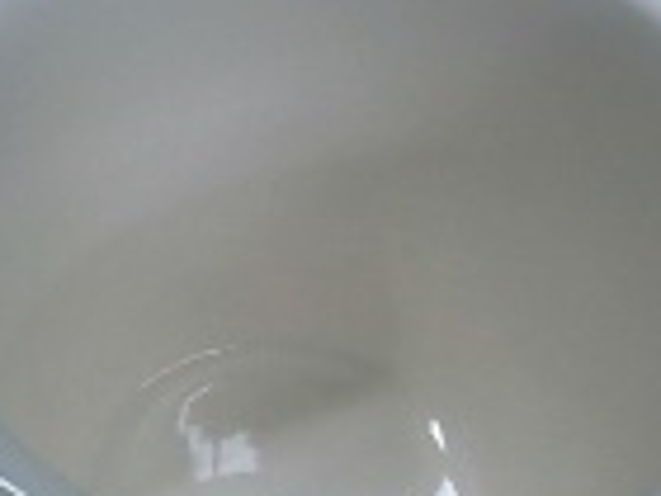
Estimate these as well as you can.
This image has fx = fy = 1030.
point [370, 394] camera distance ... 115 millimetres.
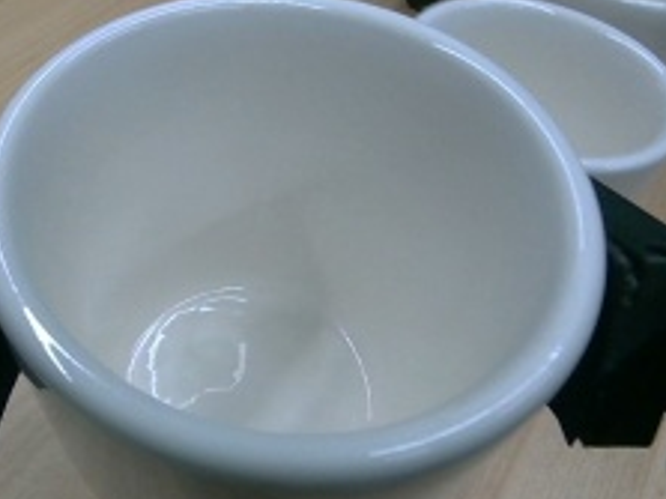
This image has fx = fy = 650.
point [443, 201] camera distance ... 88 millimetres.
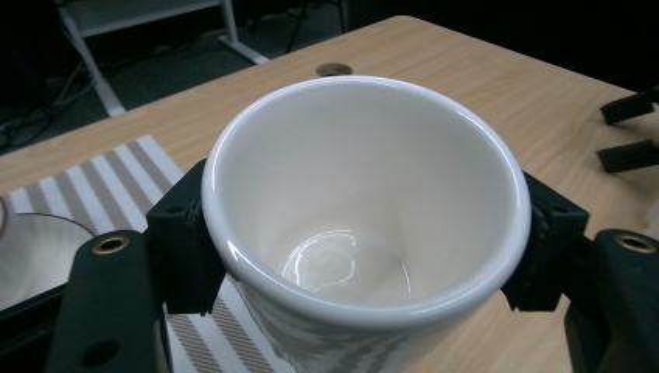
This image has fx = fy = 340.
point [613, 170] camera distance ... 312 millimetres.
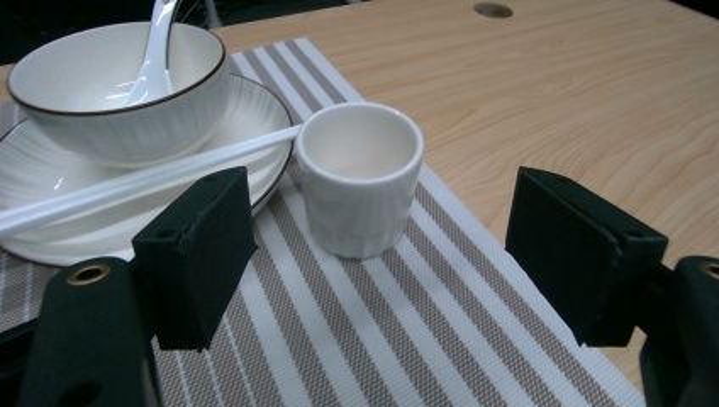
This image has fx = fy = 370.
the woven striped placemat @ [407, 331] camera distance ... 191 millimetres.
